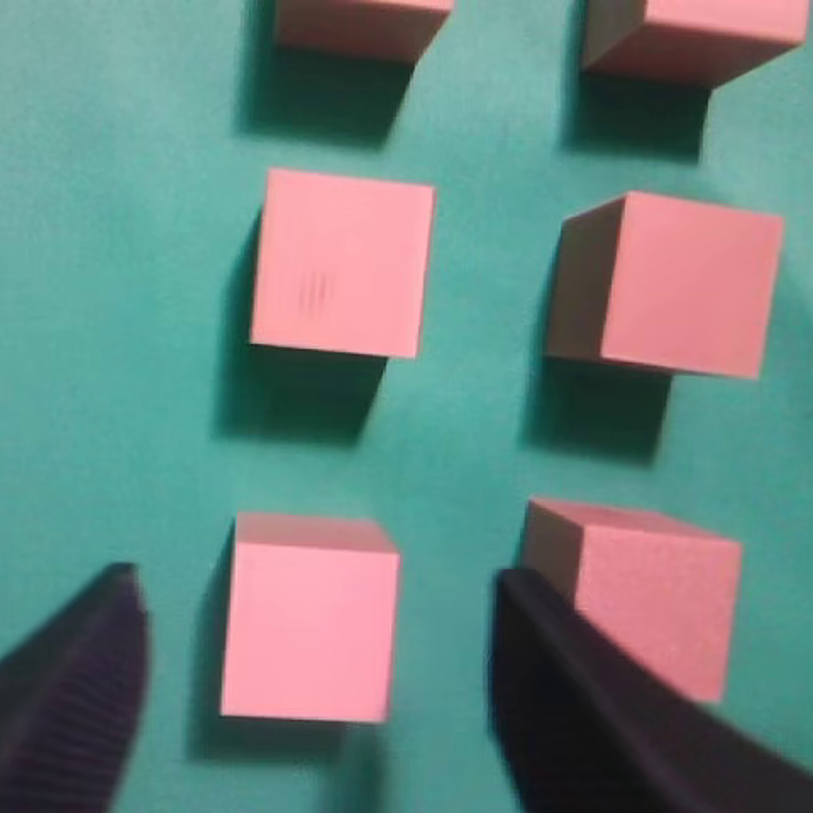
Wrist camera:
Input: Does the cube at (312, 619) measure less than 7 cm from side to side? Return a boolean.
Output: True
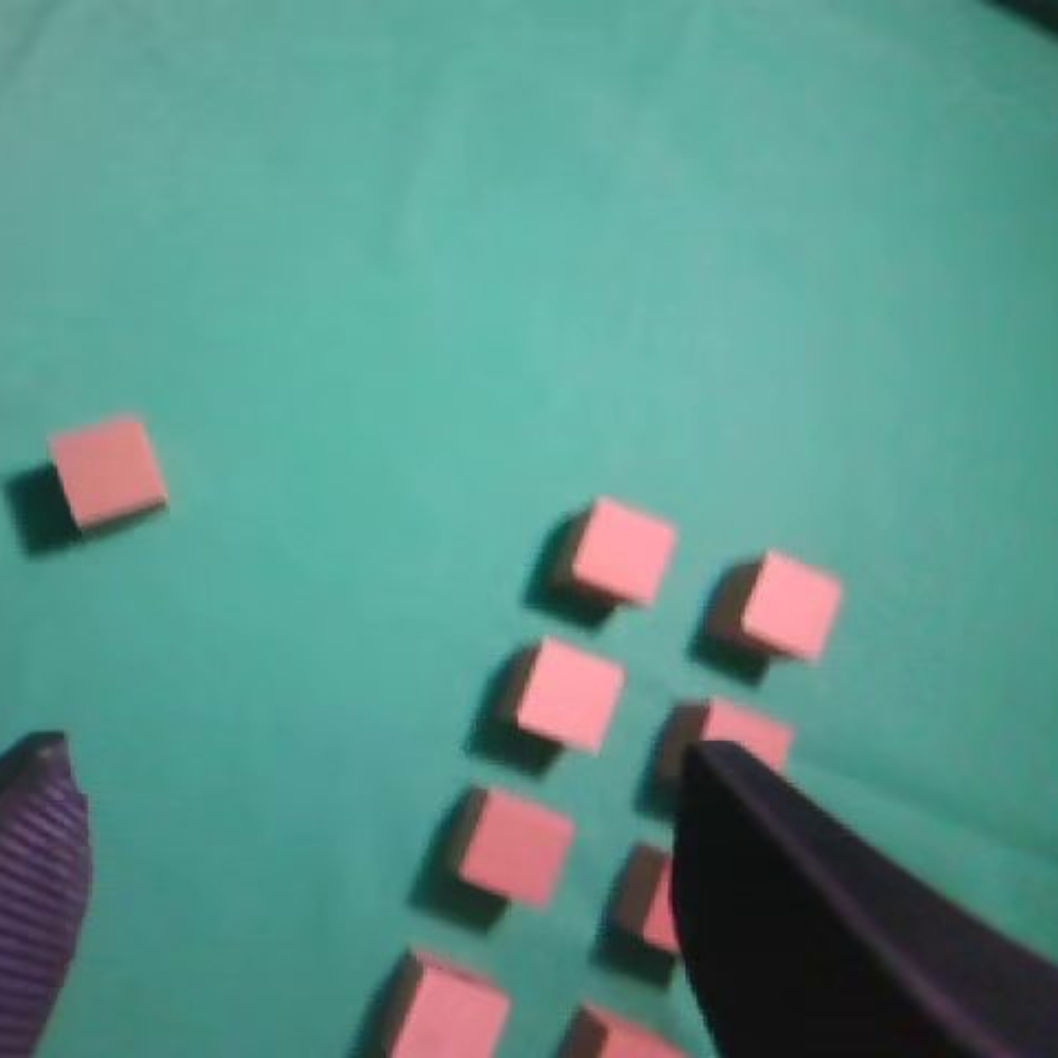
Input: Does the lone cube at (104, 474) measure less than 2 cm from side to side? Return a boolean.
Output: False
